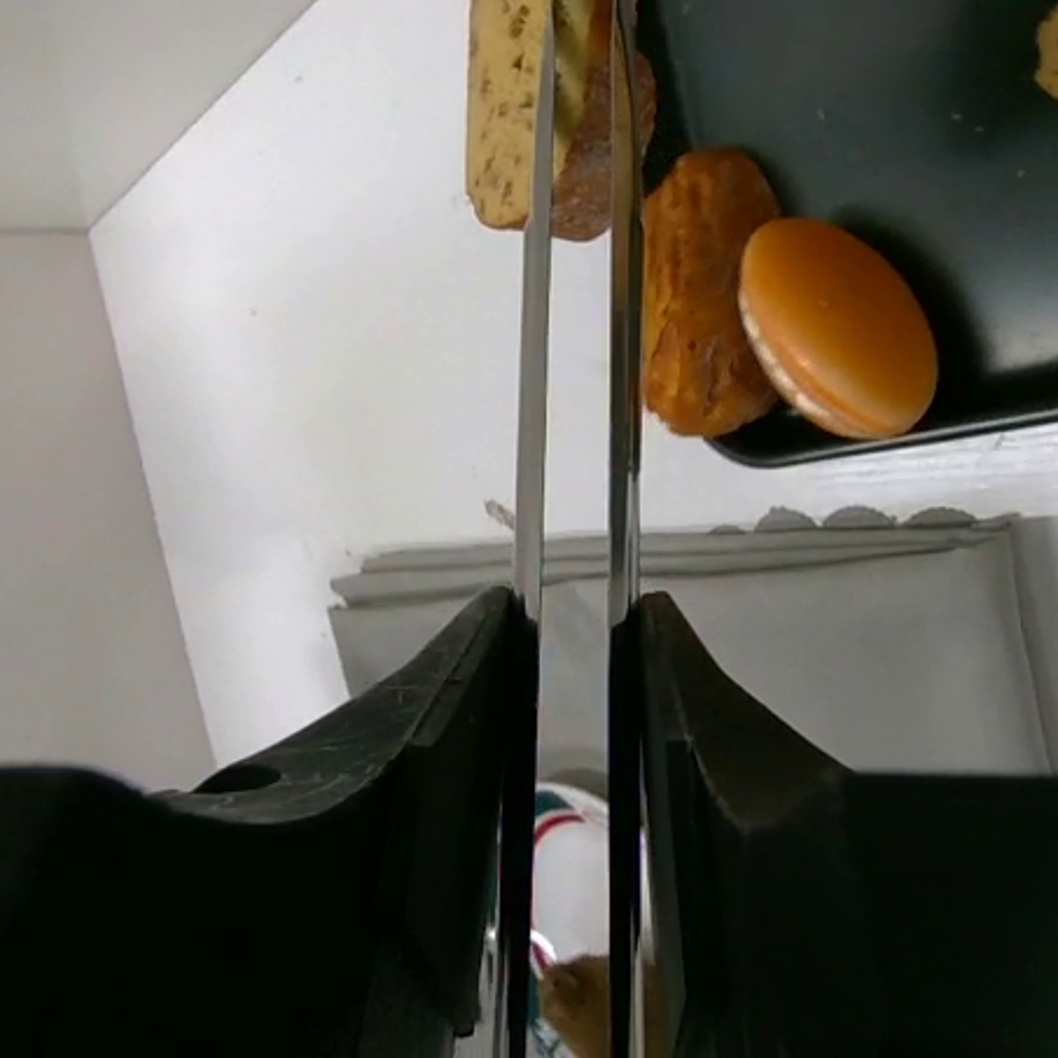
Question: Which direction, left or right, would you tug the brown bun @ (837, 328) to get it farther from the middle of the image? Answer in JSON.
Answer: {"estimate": "right"}

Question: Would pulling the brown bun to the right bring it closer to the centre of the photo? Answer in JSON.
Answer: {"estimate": "no"}

